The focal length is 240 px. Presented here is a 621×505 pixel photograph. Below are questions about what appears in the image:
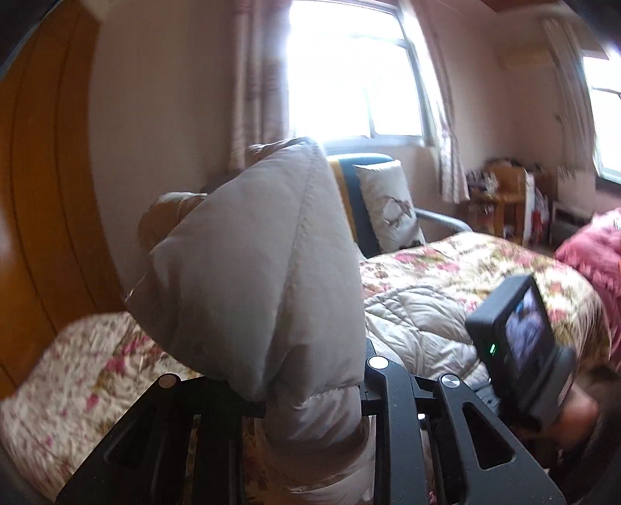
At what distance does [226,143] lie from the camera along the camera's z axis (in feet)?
4.049

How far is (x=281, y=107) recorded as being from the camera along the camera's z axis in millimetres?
1160

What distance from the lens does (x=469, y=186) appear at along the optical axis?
5.382 feet

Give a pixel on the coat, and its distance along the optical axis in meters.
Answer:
[252, 272], 0.063 meters

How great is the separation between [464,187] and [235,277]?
1997 millimetres

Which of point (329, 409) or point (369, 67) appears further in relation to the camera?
point (369, 67)

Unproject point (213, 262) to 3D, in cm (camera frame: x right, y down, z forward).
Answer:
(-2.7, 0.1, 6.1)

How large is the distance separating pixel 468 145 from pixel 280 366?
96.98 inches

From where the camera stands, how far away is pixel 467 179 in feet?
5.792

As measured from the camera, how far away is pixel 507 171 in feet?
5.205

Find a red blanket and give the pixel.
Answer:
[594,252]

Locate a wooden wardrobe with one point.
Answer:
(47, 194)

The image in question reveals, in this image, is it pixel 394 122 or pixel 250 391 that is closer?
pixel 250 391

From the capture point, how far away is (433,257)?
64.7cm

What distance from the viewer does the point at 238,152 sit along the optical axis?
1.211 metres

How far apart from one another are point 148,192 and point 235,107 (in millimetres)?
731

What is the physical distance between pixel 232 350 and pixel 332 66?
6.180ft

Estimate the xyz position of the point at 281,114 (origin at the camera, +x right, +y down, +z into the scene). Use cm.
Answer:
(-17.0, -82.1, 117.7)

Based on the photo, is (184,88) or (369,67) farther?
(369,67)

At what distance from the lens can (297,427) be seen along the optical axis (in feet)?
0.223
